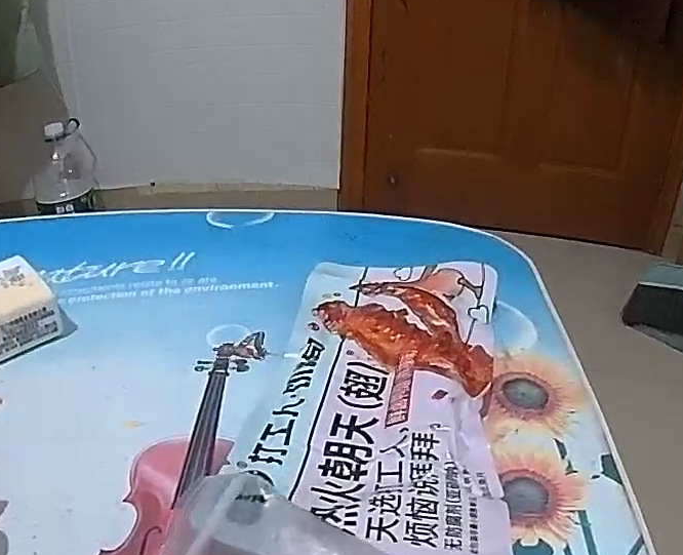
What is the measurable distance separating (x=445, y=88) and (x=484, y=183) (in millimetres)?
267

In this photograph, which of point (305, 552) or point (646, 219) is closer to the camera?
point (305, 552)

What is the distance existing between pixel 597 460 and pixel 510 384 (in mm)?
41

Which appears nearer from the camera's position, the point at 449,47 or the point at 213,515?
the point at 213,515

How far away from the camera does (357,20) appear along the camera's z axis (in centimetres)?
139.6

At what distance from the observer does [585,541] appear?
0.14 m

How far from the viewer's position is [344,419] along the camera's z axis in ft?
0.56

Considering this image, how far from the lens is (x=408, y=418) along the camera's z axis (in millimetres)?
167

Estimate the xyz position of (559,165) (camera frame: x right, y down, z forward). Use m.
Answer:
(0.548, -0.308, 1.536)

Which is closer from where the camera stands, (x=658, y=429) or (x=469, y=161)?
(x=658, y=429)

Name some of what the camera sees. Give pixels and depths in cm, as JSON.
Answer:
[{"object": "long snack packet", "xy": [401, 418], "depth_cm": 16.9}]

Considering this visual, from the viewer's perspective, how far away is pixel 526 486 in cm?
16.0

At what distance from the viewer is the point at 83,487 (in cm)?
15.3

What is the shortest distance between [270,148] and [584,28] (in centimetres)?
82.9

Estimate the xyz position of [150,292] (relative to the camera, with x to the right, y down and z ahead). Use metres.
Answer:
(-0.077, 0.004, 0.249)

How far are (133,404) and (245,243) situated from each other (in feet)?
0.39

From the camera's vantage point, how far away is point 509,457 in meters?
0.17

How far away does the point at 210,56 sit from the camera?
4.800ft
